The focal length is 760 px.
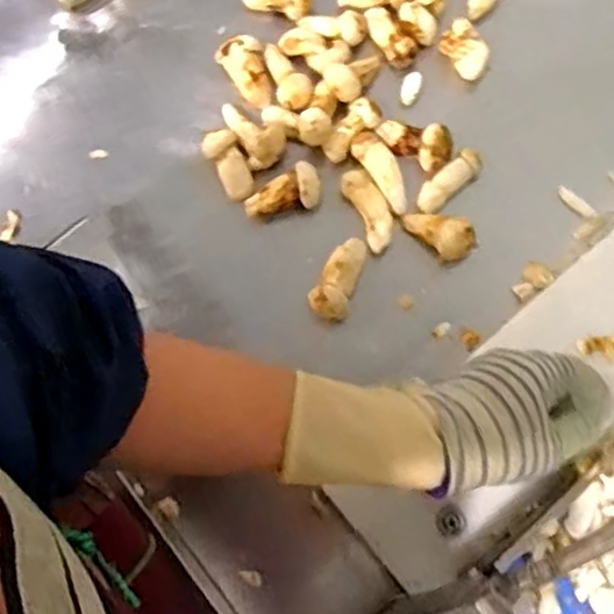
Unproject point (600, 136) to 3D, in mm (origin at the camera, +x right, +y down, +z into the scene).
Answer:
(219, -127, 533)

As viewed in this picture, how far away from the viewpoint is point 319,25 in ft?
1.811

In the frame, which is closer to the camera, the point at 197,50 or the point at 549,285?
the point at 549,285

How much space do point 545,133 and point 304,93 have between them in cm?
18.2

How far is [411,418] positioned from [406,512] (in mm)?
122

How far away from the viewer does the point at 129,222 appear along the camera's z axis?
554 millimetres

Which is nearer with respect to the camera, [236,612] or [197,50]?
[236,612]

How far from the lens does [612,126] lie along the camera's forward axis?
53.1 cm

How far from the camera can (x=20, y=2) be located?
0.585 metres

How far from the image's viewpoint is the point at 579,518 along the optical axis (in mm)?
690

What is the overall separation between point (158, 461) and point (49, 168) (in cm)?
28.1

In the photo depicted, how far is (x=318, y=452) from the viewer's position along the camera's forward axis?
388 mm

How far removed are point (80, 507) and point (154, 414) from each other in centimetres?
8.4

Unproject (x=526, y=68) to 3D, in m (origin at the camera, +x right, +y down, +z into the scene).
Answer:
(0.168, -0.183, 0.549)

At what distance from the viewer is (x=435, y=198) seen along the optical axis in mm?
535

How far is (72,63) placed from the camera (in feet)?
1.905

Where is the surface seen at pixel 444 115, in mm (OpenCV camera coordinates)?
(104, -145, 550)

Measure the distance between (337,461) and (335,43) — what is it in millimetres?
316

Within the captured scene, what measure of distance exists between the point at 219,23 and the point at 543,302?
32.6 centimetres

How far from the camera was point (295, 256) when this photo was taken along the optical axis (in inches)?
21.29
